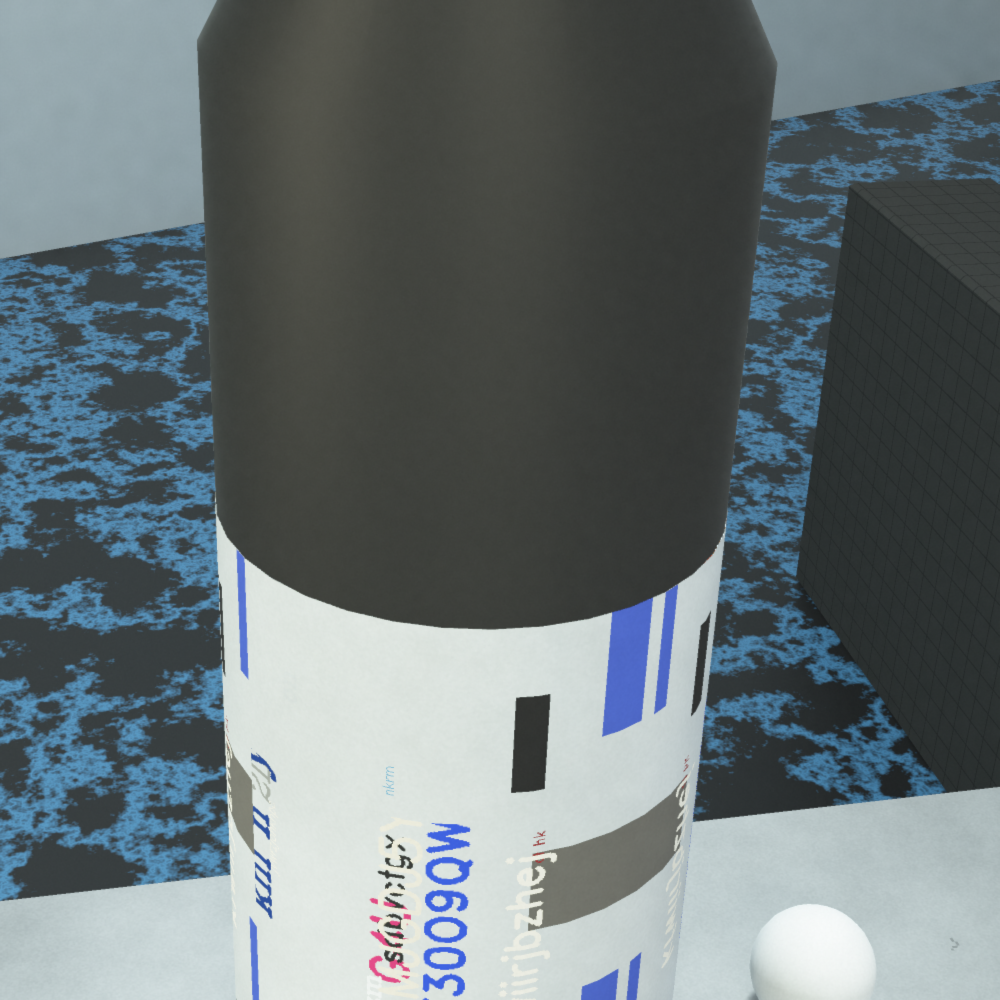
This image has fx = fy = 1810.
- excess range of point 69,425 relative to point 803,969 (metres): 2.04
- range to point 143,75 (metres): 2.97
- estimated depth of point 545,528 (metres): 0.27
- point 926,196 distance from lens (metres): 1.89
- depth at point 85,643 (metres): 1.98
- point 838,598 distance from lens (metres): 2.03
